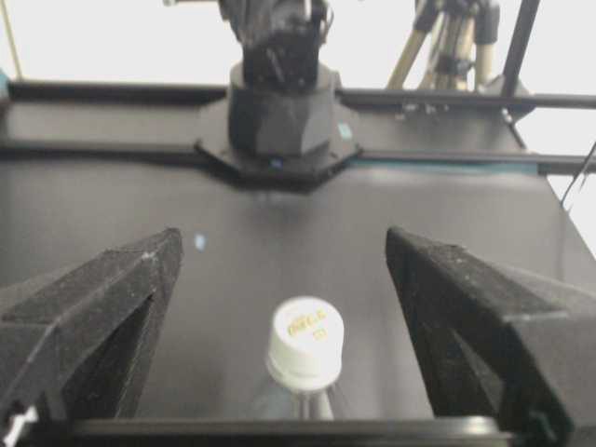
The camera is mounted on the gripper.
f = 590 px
Point to a bottle cap, then give the depth in mm. Answer in JSON.
=> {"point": [306, 337], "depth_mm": 211}
From where this photo was taken, how far away is point (237, 220) (mm)? Answer in JSON.
=> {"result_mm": 540}
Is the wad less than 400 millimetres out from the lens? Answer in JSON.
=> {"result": null}
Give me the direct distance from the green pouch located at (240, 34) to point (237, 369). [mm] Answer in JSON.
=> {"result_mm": null}
